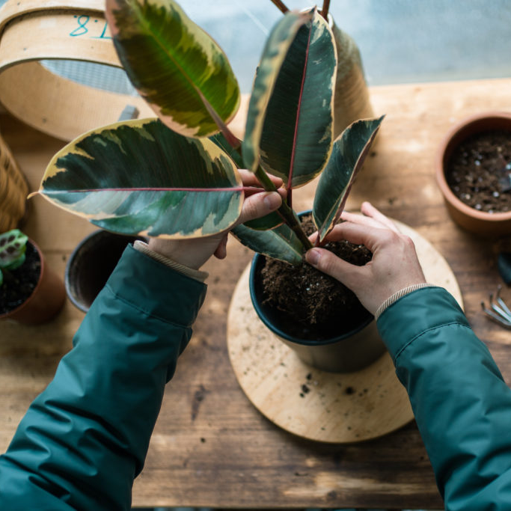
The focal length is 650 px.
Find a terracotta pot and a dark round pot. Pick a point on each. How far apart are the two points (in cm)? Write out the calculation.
Terracotta pot: pixel (482, 218), depth ≈ 82.4 cm
Dark round pot: pixel (325, 350), depth ≈ 73.7 cm
Difference across the image ≈ 24.9 cm
Depth difference = 82.4 − 73.7 = 8.7 cm
Total distance = √(difference across the image² + depth difference²) = √(24.9² + 8.7²) = 26.4 cm
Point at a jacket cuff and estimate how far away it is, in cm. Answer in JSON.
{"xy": [156, 288], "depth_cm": 67.8}
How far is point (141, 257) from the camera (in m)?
0.674
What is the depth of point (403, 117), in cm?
96.4
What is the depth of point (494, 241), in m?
0.896
